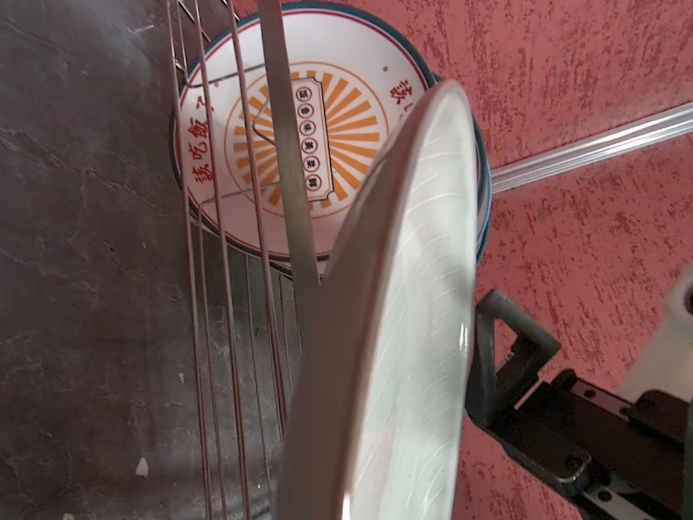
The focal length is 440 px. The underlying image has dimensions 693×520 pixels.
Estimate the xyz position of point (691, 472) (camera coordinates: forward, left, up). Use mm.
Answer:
(167, -120, -71)

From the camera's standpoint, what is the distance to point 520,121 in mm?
821

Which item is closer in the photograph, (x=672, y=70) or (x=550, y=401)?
(x=550, y=401)

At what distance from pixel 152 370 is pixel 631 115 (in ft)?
2.973

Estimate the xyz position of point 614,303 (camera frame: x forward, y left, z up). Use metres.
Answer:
(0.805, -0.442, -0.073)

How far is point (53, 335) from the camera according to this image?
182 millimetres

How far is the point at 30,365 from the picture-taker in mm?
168

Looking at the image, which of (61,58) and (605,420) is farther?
(605,420)

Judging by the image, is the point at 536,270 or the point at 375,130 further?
the point at 536,270

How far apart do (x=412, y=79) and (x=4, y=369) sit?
0.284 m

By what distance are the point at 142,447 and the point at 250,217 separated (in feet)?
0.475

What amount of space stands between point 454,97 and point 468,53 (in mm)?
598

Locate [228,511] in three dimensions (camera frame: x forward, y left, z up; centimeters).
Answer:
(27.2, 7.9, -15.6)

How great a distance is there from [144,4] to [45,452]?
30.5 centimetres

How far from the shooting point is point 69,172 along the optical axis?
0.218m

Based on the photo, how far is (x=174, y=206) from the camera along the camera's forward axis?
0.984ft

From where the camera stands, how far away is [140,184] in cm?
27.2

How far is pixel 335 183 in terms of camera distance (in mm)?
301

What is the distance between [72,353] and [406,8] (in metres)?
0.561

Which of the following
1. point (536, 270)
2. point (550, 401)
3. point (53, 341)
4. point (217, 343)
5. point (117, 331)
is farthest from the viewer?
point (536, 270)

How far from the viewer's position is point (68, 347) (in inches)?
7.41

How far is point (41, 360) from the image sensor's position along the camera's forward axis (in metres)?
0.174

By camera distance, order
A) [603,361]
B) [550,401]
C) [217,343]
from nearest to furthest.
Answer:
[550,401]
[217,343]
[603,361]
